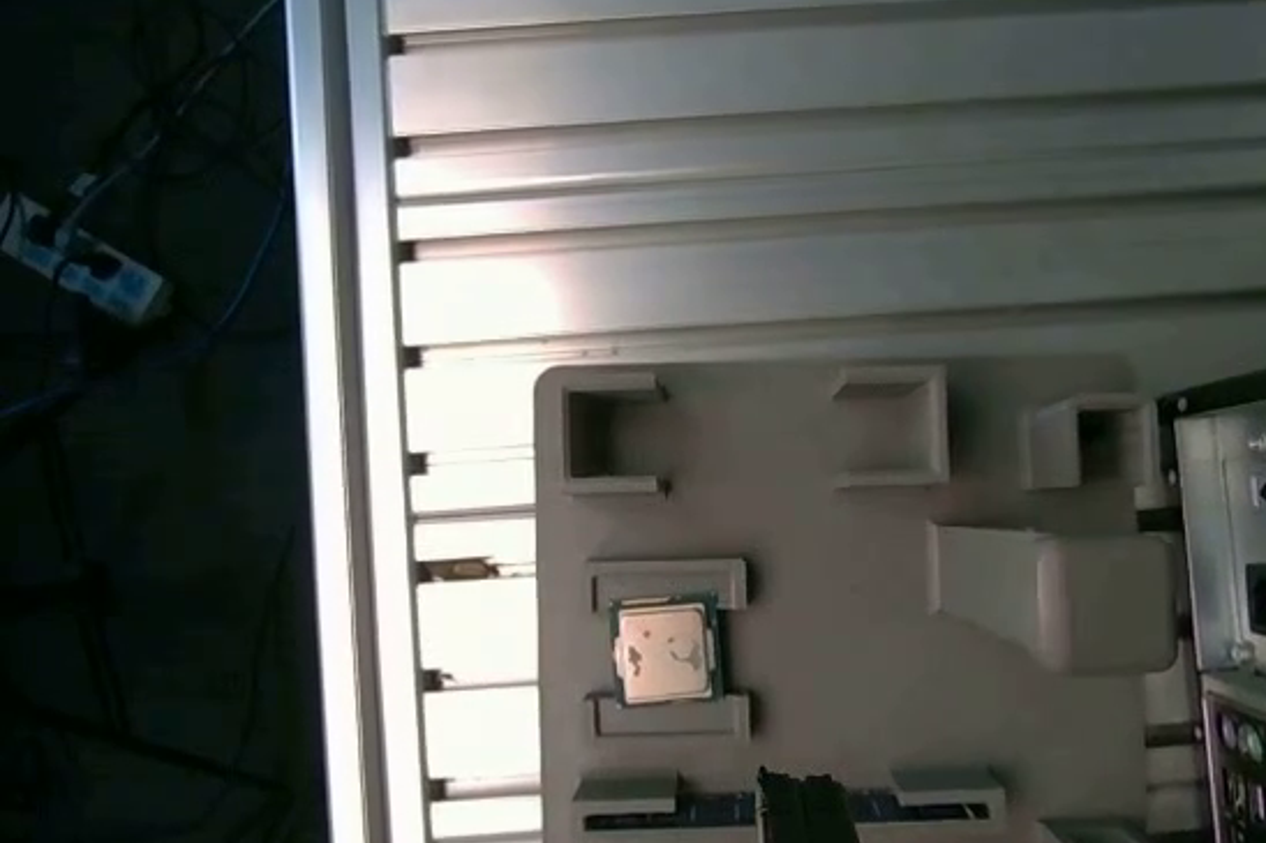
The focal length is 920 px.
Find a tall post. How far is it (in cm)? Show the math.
Pixel: (1052, 592)
Opposite edges: (1048, 665), (1054, 536)
Apparent span = √((1054 - 1048)² + (665 - 536)²) = 129 px
True span ≈ 2.8 cm
Distance from the camera = focal length × true span / apparent span = 920 × 2.8 / 129 = 20.0 cm
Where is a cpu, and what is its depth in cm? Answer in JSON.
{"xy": [664, 650], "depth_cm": 31.5}
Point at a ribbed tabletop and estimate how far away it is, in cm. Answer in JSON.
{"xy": [807, 174], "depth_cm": 34.3}
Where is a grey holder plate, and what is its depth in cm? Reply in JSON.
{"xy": [807, 476], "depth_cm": 33.1}
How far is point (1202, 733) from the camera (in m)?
0.33
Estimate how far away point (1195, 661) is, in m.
0.33
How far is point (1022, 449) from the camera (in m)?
0.33
